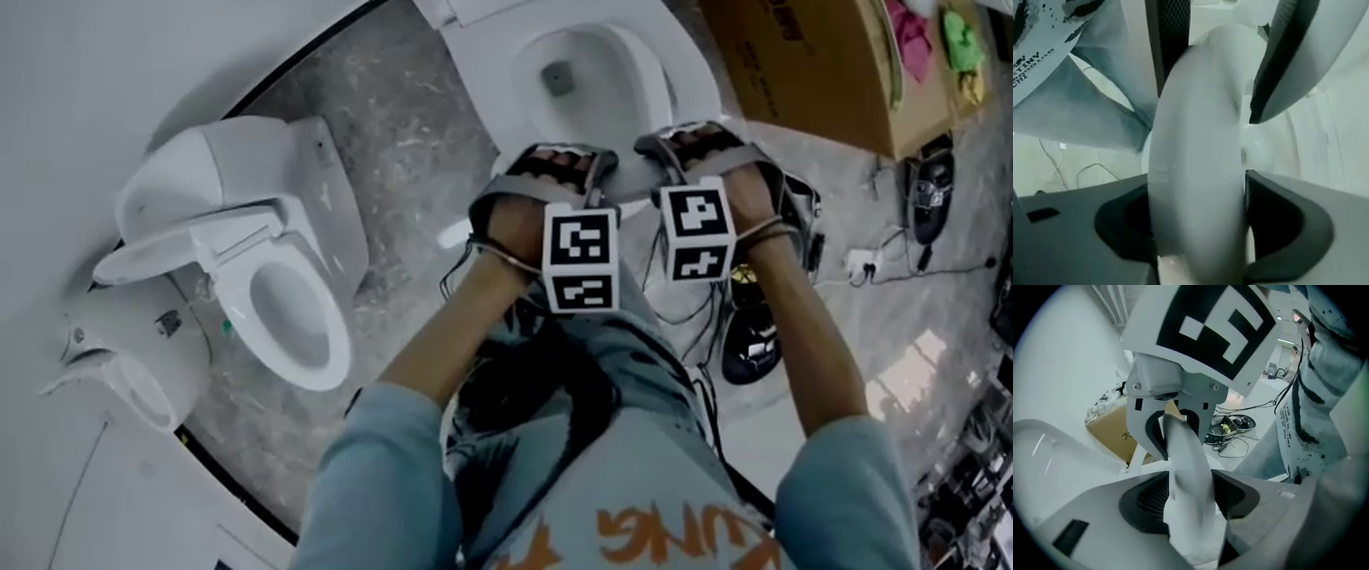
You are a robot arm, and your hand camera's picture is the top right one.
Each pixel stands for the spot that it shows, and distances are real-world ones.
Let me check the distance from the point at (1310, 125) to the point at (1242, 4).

Around 23.3 inches

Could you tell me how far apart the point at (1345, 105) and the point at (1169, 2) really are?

Around 18.1 inches

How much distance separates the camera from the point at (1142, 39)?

Around 3.3 inches

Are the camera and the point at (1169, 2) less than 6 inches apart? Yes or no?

Yes

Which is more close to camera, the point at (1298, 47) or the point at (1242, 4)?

The point at (1298, 47)

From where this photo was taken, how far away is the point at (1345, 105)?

Around 10.3 inches

